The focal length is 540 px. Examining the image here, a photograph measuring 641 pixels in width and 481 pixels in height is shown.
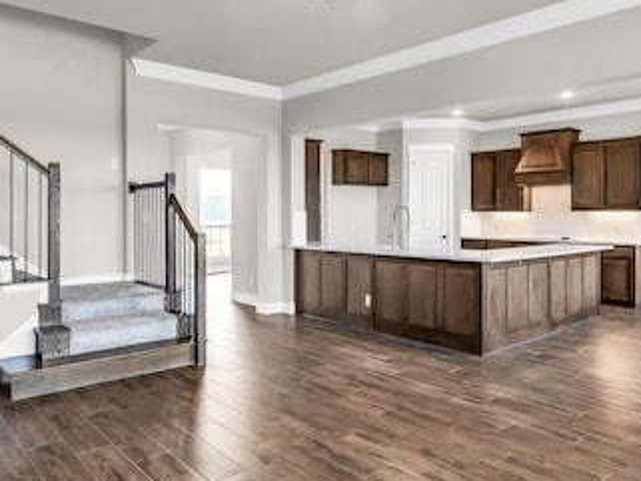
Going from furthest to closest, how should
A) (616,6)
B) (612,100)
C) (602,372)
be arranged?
(612,100) → (602,372) → (616,6)

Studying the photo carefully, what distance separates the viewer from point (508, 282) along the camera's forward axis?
5.27 metres

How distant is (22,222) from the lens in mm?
5378

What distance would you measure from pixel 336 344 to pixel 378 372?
39.1 inches

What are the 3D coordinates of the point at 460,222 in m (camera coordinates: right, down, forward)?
(2.30, -0.31, 8.74)

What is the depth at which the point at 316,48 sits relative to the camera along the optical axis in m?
5.35

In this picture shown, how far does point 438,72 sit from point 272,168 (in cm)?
272

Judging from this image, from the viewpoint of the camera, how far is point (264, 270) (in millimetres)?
7142

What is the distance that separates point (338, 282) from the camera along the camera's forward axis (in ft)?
21.4

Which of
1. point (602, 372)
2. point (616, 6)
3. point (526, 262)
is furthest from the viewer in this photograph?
point (526, 262)

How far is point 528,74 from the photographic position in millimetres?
4371

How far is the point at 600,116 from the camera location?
7.84m

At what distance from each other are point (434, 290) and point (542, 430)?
220 cm

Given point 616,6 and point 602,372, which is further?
point 602,372

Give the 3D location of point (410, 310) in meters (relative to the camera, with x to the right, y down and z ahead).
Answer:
(0.95, 0.72, 5.67)

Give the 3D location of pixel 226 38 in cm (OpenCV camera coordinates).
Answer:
(-89, -193, 506)

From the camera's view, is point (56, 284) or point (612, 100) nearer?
point (56, 284)

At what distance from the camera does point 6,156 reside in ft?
17.2

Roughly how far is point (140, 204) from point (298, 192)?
2080mm

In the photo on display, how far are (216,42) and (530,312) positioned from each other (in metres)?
4.17

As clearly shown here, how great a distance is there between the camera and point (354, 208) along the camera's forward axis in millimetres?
9196

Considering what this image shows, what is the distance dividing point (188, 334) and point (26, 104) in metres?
2.80

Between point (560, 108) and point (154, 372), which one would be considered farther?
point (560, 108)
